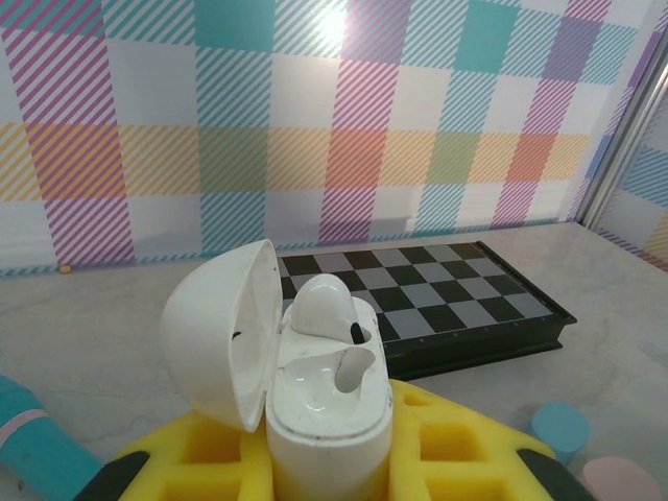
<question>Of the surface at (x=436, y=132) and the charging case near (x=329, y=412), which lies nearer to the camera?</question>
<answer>charging case near (x=329, y=412)</answer>
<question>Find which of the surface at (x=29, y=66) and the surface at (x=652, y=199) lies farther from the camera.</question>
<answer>surface at (x=652, y=199)</answer>
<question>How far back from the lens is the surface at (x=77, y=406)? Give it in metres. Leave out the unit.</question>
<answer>0.337</answer>
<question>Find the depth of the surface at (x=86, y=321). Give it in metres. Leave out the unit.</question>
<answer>0.421</answer>
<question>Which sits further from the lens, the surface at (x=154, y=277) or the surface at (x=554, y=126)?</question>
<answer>surface at (x=554, y=126)</answer>
